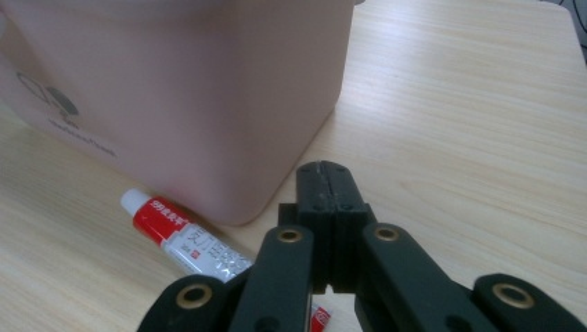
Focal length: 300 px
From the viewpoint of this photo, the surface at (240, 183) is 14.4 centimetres away.
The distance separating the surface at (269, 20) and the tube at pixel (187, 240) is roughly 10.9 centimetres.
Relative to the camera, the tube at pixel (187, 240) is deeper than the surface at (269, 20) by 5.7 centimetres.
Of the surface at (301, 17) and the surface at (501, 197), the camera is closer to the surface at (301, 17).
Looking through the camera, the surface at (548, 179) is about 19.2 centimetres away.
